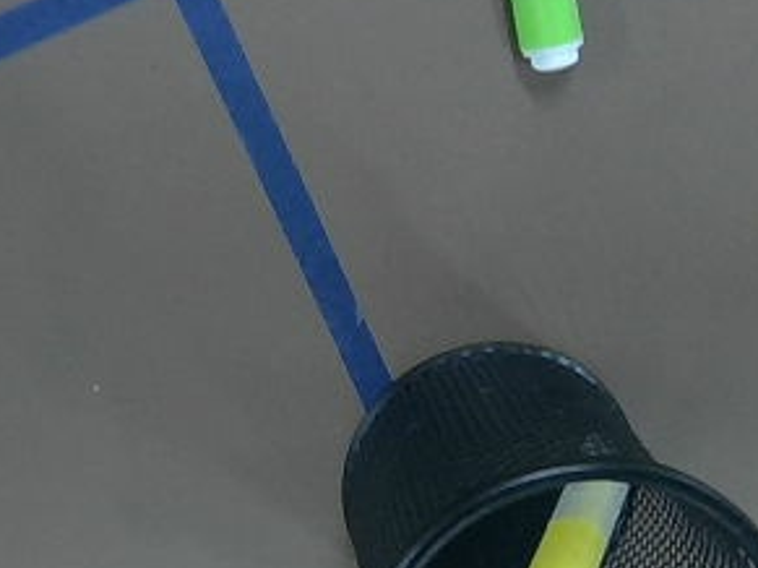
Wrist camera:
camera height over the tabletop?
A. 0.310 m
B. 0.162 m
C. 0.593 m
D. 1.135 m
A
